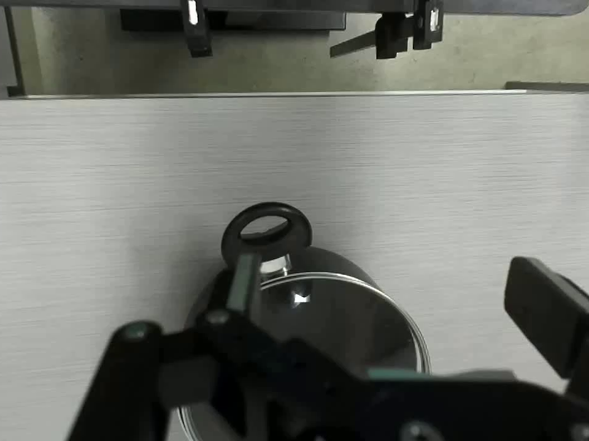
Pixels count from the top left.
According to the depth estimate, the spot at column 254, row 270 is 144 mm from the camera.
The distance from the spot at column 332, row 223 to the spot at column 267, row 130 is 133 mm.
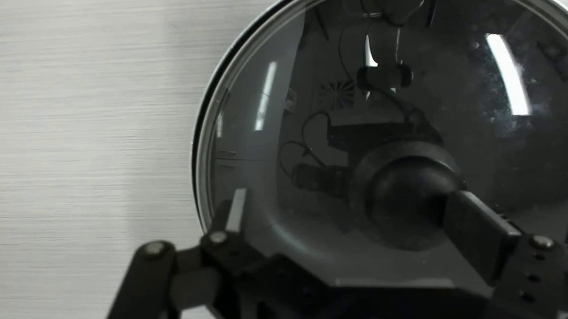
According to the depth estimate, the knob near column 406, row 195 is 166 mm from the camera.
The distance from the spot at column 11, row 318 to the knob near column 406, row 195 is 466 mm.
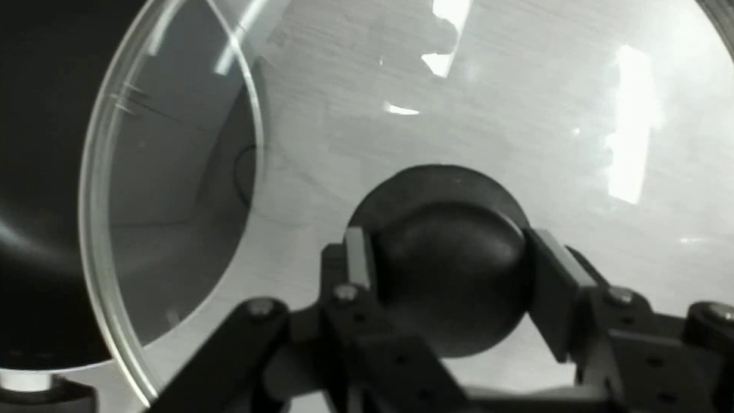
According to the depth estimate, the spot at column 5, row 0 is 333 mm from the camera.
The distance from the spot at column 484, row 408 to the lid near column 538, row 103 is 331 mm.
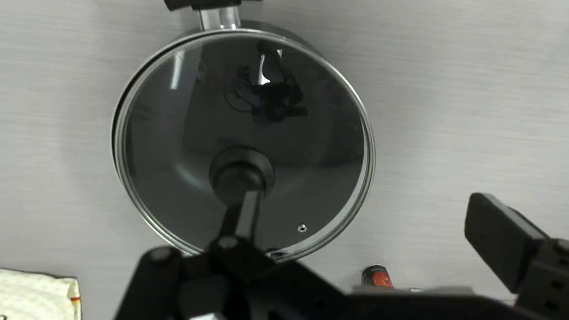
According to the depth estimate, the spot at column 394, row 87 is 456 mm from the camera.
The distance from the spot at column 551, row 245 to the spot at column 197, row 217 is 379 mm.
